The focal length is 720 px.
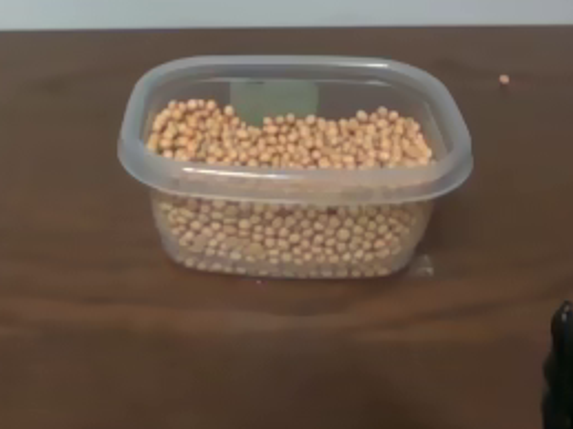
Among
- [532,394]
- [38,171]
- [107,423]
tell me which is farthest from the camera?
[38,171]

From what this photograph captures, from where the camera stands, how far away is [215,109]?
1.276 feet

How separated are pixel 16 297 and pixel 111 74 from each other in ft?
0.792

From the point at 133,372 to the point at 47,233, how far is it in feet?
0.357

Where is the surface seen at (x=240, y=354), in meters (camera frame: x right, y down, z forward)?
(-0.021, 0.060, 0.319)

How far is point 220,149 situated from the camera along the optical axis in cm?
36.0

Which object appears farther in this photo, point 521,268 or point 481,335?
point 521,268

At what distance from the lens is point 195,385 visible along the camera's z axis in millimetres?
304

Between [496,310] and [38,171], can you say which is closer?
[496,310]

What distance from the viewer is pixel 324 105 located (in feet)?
1.305

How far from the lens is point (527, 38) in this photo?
23.66 inches

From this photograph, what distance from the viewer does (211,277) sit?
357 mm

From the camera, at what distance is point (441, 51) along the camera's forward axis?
577 mm

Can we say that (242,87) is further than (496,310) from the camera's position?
Yes

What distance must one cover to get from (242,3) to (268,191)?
33.9cm

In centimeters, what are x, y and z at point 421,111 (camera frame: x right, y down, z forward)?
(6.7, -5.3, 37.8)

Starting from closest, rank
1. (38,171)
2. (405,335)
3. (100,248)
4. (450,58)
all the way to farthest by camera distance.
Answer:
(405,335) < (100,248) < (38,171) < (450,58)

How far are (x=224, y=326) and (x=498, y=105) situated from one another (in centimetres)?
27.5

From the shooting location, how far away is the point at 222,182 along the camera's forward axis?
30.1 cm

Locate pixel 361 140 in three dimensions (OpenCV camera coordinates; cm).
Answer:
(3.7, -3.9, 37.8)

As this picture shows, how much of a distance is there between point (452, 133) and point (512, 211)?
0.091 meters

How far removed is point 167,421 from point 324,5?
0.415 m

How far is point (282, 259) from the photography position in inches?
13.53
